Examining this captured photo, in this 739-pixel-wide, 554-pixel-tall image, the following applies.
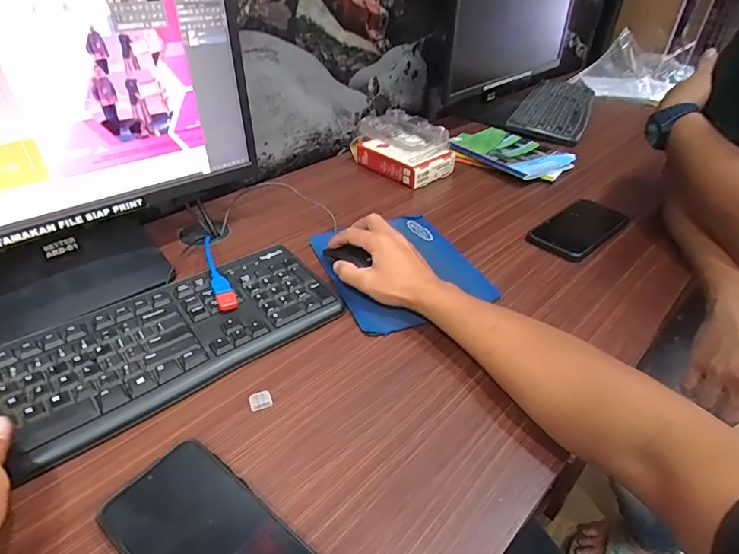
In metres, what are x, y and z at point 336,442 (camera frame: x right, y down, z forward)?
(-0.028, 0.138, 0.368)

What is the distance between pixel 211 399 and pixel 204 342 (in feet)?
0.198

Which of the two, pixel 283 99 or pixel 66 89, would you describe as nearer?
pixel 66 89

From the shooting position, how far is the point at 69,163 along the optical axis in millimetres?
460

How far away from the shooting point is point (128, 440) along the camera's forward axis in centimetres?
36.4

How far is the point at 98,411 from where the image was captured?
36.7 centimetres

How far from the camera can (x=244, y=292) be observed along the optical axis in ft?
1.602

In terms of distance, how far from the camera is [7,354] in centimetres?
41.2

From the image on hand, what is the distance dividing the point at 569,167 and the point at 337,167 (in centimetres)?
43.1

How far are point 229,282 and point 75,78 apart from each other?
0.813 ft

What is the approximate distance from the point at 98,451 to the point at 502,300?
16.57 inches

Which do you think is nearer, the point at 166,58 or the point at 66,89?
the point at 66,89

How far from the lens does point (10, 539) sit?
0.991 feet

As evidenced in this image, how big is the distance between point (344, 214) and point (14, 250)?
1.482ft

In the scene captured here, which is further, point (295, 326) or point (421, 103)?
point (421, 103)

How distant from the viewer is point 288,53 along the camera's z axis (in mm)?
714

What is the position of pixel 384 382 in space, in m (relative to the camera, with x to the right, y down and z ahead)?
(0.014, 0.100, 0.419)

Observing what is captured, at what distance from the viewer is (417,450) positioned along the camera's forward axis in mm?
365

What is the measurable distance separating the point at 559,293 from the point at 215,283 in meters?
0.409

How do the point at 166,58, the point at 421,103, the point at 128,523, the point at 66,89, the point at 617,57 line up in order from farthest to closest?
the point at 617,57 > the point at 421,103 > the point at 166,58 > the point at 66,89 > the point at 128,523

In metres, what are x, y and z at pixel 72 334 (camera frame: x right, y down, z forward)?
(-0.292, 0.056, 0.434)

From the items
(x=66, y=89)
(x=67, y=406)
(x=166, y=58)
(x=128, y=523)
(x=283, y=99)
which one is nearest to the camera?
(x=128, y=523)

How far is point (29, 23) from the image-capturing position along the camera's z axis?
39.5cm
